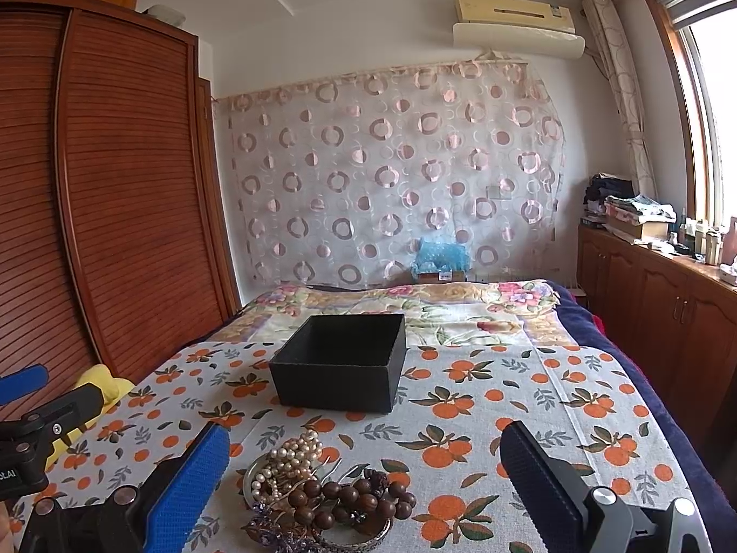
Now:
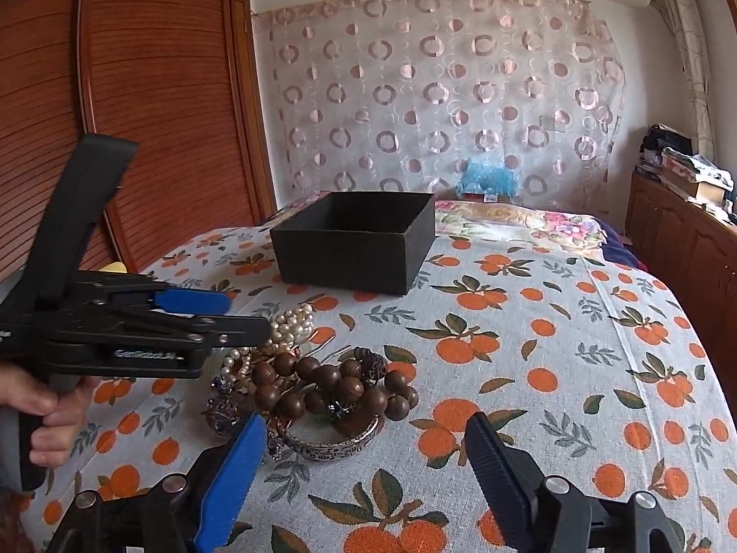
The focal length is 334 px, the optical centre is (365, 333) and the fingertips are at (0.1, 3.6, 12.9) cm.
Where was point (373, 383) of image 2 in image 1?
[381, 494]
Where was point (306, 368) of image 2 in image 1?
[330, 491]
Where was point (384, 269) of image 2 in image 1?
[371, 393]
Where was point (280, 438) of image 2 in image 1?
[318, 543]
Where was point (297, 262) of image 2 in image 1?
[294, 390]
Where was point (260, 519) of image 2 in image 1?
out of view
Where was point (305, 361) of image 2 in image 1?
[328, 486]
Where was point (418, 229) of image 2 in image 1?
[395, 353]
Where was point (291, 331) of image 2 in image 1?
[307, 458]
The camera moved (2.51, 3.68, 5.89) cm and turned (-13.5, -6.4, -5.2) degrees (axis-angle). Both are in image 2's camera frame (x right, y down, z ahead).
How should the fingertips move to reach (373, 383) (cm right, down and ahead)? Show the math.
Match in image 1: (381, 494)
Lens distortion: small
With the camera's turn undone = (381, 494) rotated by (13.5, 6.4, 5.2) degrees = (406, 409)
Parallax in x = 406 - 373 = 33 px
Pixels from centre = 406 - 365 = 41 px
Depth = (focal length × move right - pixels from centre × move ahead) / parallax = (334 × 2.51 - 41 × 5.89) / 33 = (838.34 - 241.49) / 33 = 596.85 / 33 = 18.1 cm
Right of the camera = (x - centre x) × depth / focal length = (373 - 365) × 18.1 / 334 = 0.4 cm
Down from the camera = (y - centre y) × depth / focal length = (383 - 333) × 18.1 / 334 = 2.7 cm
Offset = (right, down, depth) - fingertips = (0.4, 2.7, 18.1) - (0.1, 3.6, 12.9) = (0.3, -0.9, 5.2) cm
Would closing now pinch that exact spot? no
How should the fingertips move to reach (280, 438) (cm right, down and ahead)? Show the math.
Match in image 1: (318, 543)
Lens distortion: too large to triangulate
Depth by eye ≈ 16.5 cm
Right of the camera ≈ -4.5 cm
Down from the camera ≈ 5.6 cm
Offset = (right, down, depth) - fingertips = (-4.5, 5.6, 16.5) - (0.1, 3.6, 12.9) = (-4.6, 2.0, 3.6) cm
Would closing now pinch that exact spot? no
